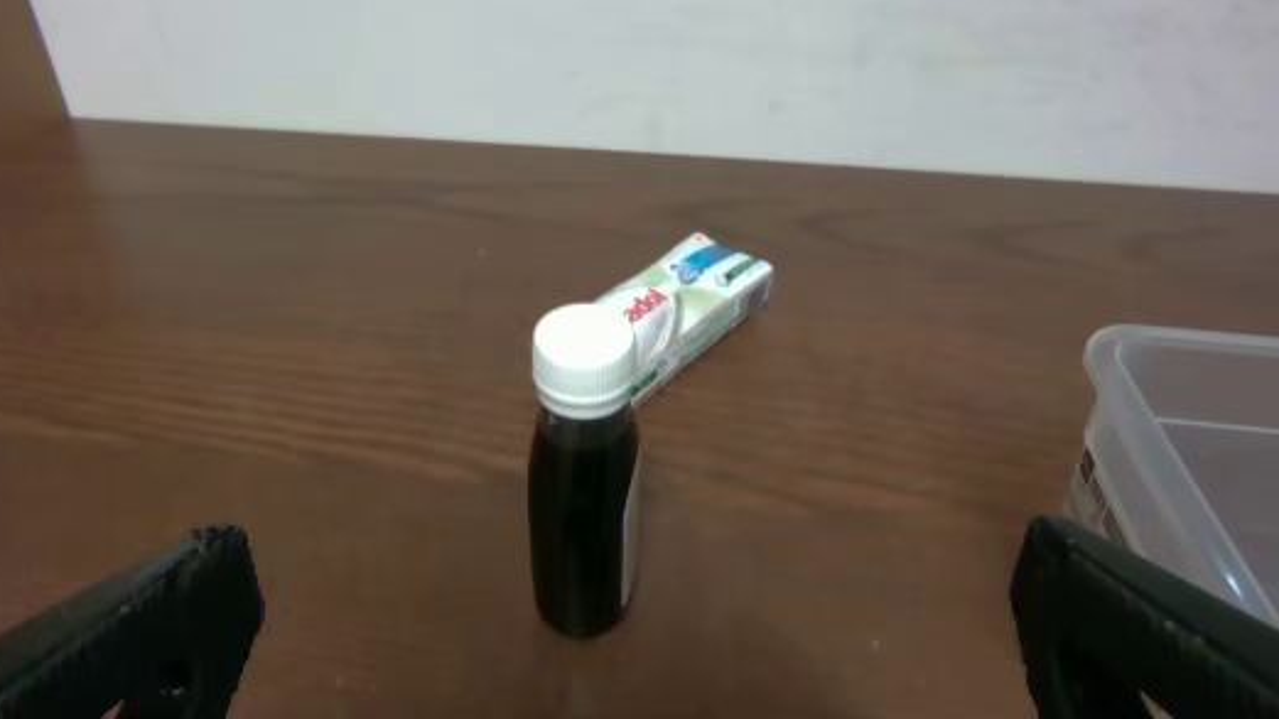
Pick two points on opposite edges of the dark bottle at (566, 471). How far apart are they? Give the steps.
Actual size ≈ 3.4 cm
Edge pixels: (529, 471), (637, 471)
Apparent size = 637 − 529 = 108 px
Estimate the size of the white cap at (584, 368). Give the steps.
Actual size ≈ 3.3 cm
Edge pixels: (584, 305), (584, 418)
Apparent size = 418 − 305 = 113 px
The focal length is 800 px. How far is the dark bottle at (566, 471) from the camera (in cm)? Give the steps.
Distance from the camera = focal length × actual size ÷ apparent size = 800 × 3.4 ÷ 108 = 25.2 cm
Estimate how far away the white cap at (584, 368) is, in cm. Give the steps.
Distance from the camera = focal length × actual size ÷ apparent size = 800 × 3.3 ÷ 113 = 23.4 cm
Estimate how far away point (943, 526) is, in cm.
31.4
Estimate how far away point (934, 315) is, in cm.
43.9
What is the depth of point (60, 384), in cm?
37.7
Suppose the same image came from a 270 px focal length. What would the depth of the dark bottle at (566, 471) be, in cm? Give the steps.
Distance from the camera = focal length × actual size ÷ apparent size = 270 × 3.4 ÷ 108 = 8.5 cm
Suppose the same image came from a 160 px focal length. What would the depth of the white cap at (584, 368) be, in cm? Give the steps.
Distance from the camera = focal length × actual size ÷ apparent size = 160 × 3.3 ÷ 113 = 4.7 cm
